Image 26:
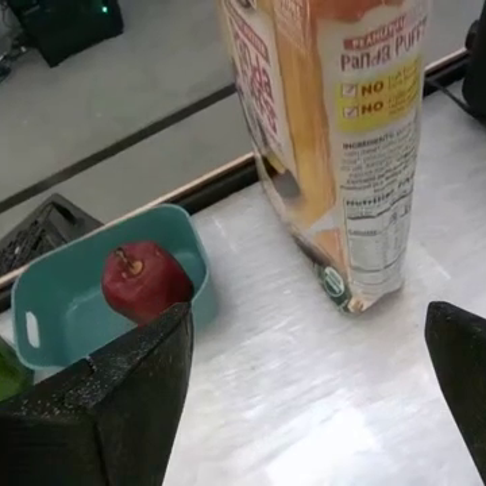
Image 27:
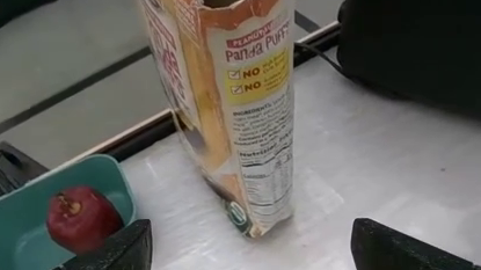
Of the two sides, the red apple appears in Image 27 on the left.
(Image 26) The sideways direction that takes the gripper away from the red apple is right.
